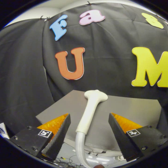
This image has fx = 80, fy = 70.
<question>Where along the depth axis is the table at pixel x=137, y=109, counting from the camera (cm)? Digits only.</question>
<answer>18.9</answer>
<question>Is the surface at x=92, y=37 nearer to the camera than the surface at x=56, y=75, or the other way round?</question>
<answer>surface at x=92, y=37</answer>
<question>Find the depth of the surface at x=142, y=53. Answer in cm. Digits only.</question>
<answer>30.4</answer>
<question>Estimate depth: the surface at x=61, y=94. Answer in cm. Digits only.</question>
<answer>67.3</answer>
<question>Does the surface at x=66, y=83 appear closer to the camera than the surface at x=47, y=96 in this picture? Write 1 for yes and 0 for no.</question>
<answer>1</answer>
